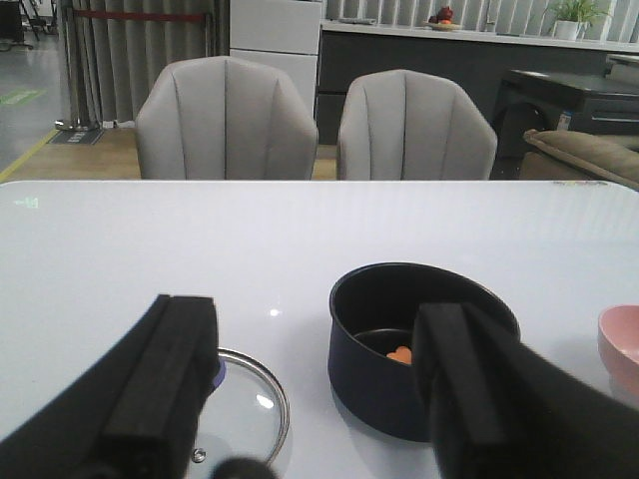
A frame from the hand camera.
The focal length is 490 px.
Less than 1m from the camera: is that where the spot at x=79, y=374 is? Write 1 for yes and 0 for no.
1
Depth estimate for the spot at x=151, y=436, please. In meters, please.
Maybe 0.075m.
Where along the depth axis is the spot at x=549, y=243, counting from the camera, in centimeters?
Approximately 80.0cm.
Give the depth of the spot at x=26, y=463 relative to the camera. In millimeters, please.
It's about 65mm away.
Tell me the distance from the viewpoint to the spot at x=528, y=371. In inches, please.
Looks like 3.3in.
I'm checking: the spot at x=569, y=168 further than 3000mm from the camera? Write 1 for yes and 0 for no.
0
